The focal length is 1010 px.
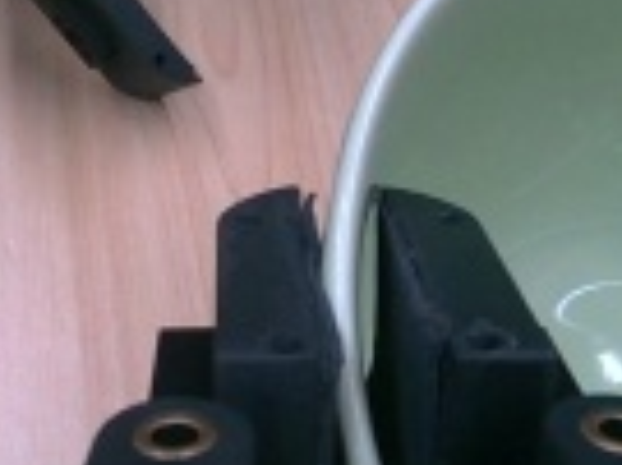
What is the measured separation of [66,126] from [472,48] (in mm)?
145

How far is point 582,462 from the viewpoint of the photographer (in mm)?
65

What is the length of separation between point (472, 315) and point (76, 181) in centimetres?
17.7

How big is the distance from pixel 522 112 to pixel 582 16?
0.018 meters

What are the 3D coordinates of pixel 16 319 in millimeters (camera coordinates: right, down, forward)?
(-65, 19, 218)

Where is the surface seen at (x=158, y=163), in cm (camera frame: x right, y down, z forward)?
(-3.7, -1.7, 24.1)

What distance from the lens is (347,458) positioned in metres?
0.079

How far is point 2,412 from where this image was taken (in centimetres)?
20.6

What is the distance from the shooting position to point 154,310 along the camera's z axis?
21.9 cm

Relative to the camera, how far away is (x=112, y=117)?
24.9cm

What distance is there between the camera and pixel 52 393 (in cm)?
20.9

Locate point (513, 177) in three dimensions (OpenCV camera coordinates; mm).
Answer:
(32, -9, 162)

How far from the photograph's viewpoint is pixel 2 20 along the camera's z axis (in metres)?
0.267

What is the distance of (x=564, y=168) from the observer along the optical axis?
16.5 centimetres

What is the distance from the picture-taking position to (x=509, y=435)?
7.4 cm
